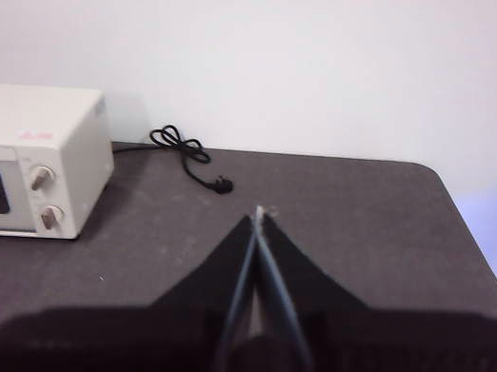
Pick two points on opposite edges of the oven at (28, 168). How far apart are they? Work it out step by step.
Physical size ≈ 25.6 cm
Edge pixels: (28, 236), (30, 86)
Size in the image = √((30 − 28)² + (236 − 86)²) = 150 px
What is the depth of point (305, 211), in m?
0.841
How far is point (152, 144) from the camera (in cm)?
100.9
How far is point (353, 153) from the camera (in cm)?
101.7
